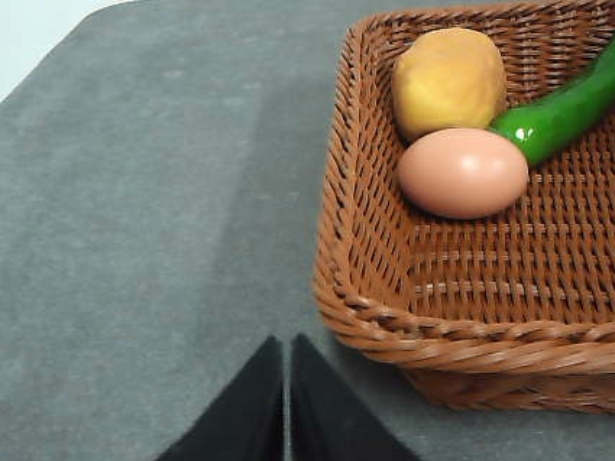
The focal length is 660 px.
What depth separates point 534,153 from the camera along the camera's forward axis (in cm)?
33.5

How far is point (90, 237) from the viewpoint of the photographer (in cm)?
35.6

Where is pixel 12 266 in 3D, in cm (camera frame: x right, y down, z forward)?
(-15.4, 1.9, 34.1)

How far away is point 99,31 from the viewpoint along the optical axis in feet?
2.17

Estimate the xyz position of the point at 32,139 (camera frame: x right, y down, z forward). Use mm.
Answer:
(-195, -65, 458)

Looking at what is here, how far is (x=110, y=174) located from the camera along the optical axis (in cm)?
41.0

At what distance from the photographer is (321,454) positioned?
85 mm

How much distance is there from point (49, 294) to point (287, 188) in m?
0.14

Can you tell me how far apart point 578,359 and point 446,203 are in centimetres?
12.6

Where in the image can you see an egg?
[463,171]

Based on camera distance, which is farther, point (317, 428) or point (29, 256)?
point (29, 256)

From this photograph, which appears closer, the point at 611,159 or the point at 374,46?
the point at 611,159

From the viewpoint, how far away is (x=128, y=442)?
0.816ft

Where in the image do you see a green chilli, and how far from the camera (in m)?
(580, 96), 0.351 m

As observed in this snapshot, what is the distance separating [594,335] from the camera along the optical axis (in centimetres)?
19.2

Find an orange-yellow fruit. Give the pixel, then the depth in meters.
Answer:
(449, 80), 0.337 meters

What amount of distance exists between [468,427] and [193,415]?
0.10 m

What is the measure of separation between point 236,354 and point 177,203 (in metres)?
0.13

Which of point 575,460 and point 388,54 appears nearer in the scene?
point 575,460

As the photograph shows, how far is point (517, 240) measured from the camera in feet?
1.02
